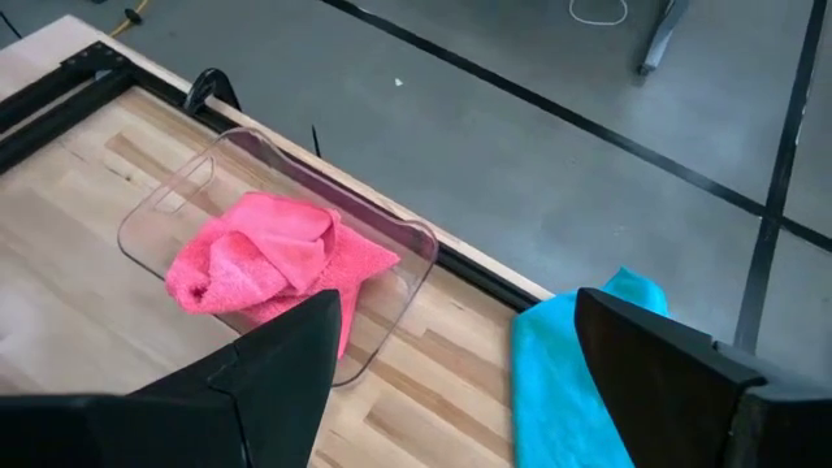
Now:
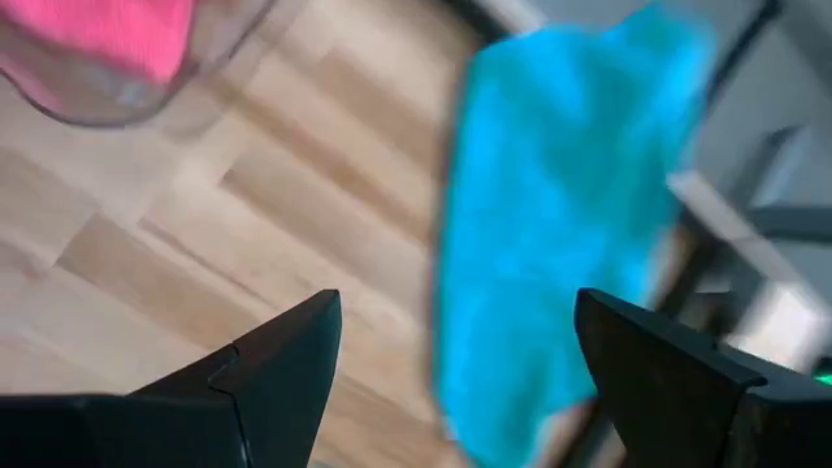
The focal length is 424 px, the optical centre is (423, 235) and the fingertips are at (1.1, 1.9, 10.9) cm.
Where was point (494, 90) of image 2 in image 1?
[531, 339]
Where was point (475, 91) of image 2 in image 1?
[519, 342]
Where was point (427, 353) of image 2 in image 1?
out of view
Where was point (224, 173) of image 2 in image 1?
[366, 413]
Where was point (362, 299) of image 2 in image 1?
out of view
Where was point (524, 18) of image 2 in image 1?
[542, 293]
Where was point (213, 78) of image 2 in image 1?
[359, 351]
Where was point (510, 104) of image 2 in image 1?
[544, 346]
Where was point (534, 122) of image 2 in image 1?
[564, 357]
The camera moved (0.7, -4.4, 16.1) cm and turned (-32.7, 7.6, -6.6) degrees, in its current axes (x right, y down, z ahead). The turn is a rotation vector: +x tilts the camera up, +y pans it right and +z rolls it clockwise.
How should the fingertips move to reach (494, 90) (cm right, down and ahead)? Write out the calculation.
Match in image 1: (531, 339)
Lens distortion: small
With the camera's turn undone = (531, 339) rotated by (32.7, -7.6, 6.6) degrees = (475, 99)
Shift in x = 475 − 494 = -19 px
Pixels from centre = 475 − 423 = 52 px
Depth = (focal length × move right − pixels from centre × move ahead) ÷ shift = (424 × 0.7 − 52 × 16.1) ÷ (-19) = (296.8 − 837.2) ÷ (-19) = -540.4 ÷ (-19) = 28.4 cm
Right of the camera = (x − centre x) × depth ÷ focal length = (494 − 423) × 28.4 ÷ 424 = 4.8 cm
Down from the camera = (y − centre y) × depth ÷ focal length = (90 − 235) × 28.4 ÷ 424 = -9.7 cm
Offset = (right, down, depth) − fingertips = (4.8, -9.7, 28.4) − (1.1, 1.9, 10.9) = (3.7, -11.6, 17.5) cm
Between the fingers? no
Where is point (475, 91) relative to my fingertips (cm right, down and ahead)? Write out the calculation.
Match in image 1: (519, 342)
Lens distortion: small, but the shift is too small to rely on once the turn is undone
Depth ≈ 28.9 cm
Right of the camera = (x − centre x) × depth ÷ focal length = (475 − 423) × 28.9 ÷ 424 = 3.5 cm
Down from the camera = (y − centre y) × depth ÷ focal length = (91 − 235) × 28.9 ÷ 424 = -9.8 cm
Offset = (right, down, depth) − fingertips = (3.5, -9.8, 28.9) − (1.1, 1.9, 10.9) = (2.4, -11.7, 18.0) cm
Between the fingers? no
